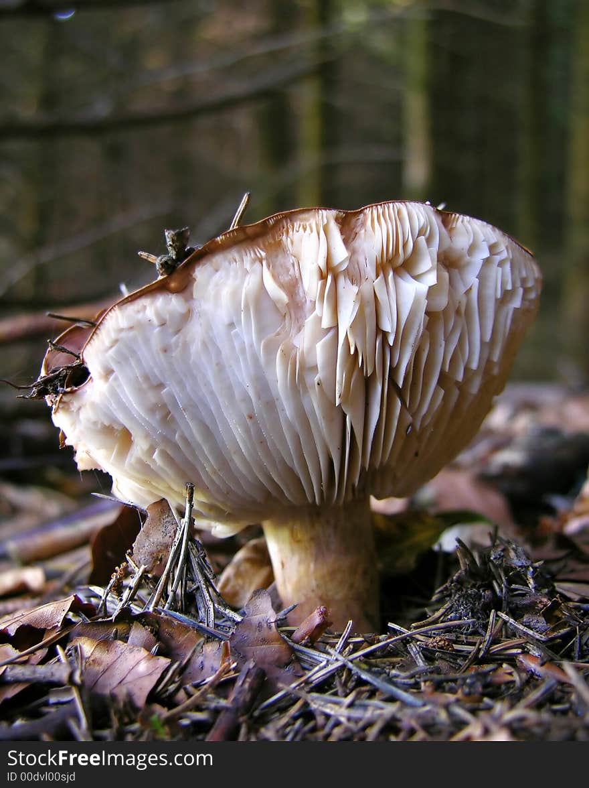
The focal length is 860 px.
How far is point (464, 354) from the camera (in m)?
0.166
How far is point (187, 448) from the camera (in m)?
0.165
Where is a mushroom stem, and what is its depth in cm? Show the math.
Position in the image: (326, 563)
Opposite edges: (297, 510), (366, 631)
Apparent size = √((366 − 297)² + (631 − 510)²) = 139 px
Physical size ≈ 3.1 cm
Depth = focal length × physical size ÷ apparent size = 860 × 3.1 ÷ 139 = 19.2 cm
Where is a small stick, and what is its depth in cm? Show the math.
Position in the image: (239, 703)
Opposite edges: (218, 741), (258, 665)
Apparent size = √((258 − 218)² + (741 − 665)²) = 86 px
Physical size ≈ 1.4 cm
Depth = focal length × physical size ÷ apparent size = 860 × 1.4 ÷ 86 = 14.0 cm
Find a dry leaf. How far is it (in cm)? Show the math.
Position in the image: (264, 641)
Opposite edges: (246, 604), (282, 684)
Apparent size = √((282 − 246)² + (684 − 604)²) = 88 px
Physical size ≈ 1.6 cm
Depth = focal length × physical size ÷ apparent size = 860 × 1.6 ÷ 88 = 15.6 cm
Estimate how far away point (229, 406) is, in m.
0.158
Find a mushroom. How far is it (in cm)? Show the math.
Position in the image: (302, 379)
Opposite edges: (81, 470), (538, 285)
Apparent size = √((538 − 81)² + (470 − 285)²) = 493 px
Physical size ≈ 9.2 cm
Depth = focal length × physical size ÷ apparent size = 860 × 9.2 ÷ 493 = 16.0 cm
